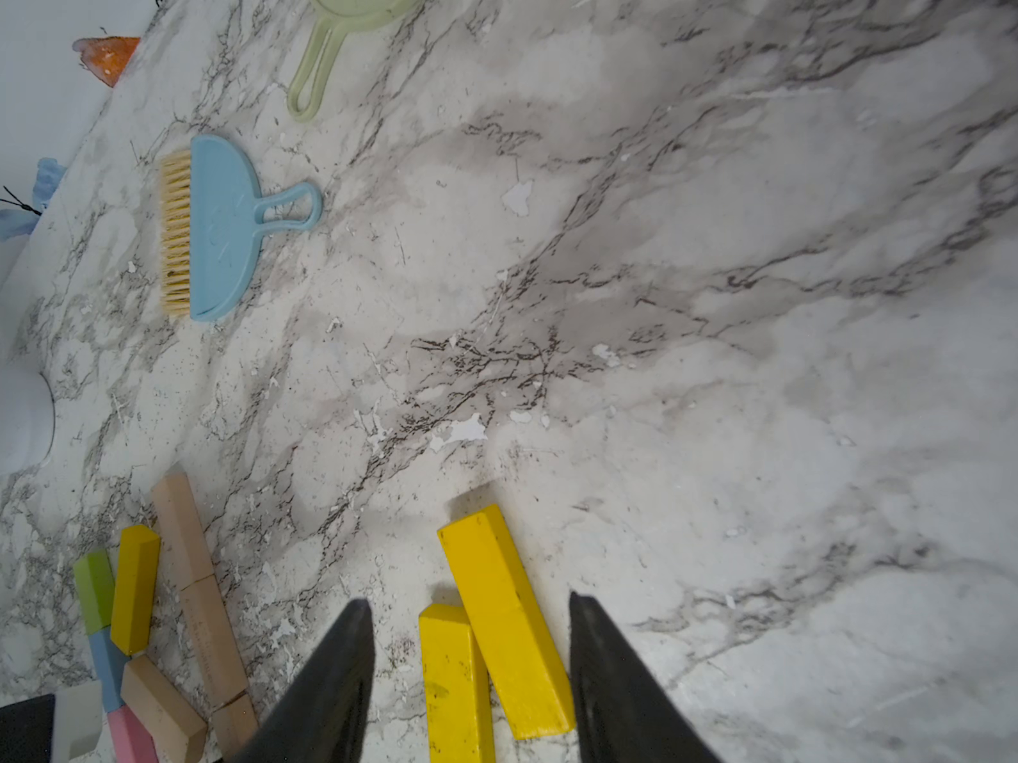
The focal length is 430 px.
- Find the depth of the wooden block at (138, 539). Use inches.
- About 13.2 inches from the camera.
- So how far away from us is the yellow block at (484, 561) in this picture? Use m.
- 0.198 metres.
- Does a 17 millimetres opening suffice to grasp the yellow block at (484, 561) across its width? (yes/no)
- No.
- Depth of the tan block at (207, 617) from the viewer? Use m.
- Approximately 0.297 metres.
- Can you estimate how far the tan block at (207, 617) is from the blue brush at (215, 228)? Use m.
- That's roughly 0.252 metres.
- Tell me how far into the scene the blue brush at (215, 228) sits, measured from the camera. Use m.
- That's 0.300 metres.
